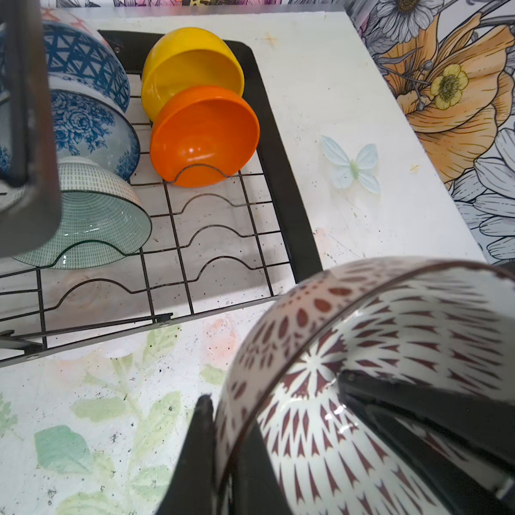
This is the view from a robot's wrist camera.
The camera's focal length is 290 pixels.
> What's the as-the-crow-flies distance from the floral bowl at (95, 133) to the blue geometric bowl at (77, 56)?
7.0 cm
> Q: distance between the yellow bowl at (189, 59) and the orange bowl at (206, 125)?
5.9 cm
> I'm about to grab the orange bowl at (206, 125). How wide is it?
10.9 cm
